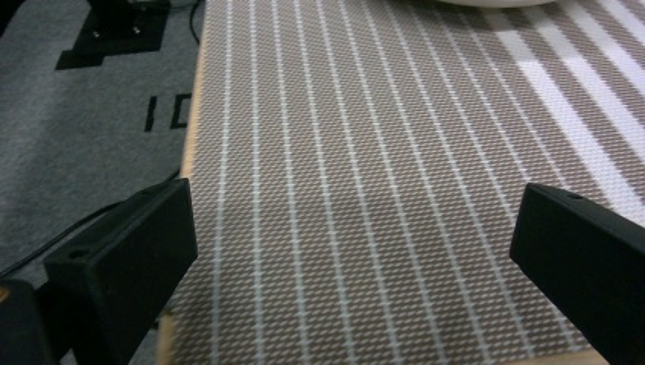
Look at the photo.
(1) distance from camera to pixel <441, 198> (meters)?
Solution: 0.122 meters
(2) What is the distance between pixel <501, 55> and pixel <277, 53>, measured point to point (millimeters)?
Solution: 112 millimeters
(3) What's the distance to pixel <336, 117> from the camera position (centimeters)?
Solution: 14.5 centimeters
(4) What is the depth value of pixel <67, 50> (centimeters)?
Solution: 114.8 centimeters
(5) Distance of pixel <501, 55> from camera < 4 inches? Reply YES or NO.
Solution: NO
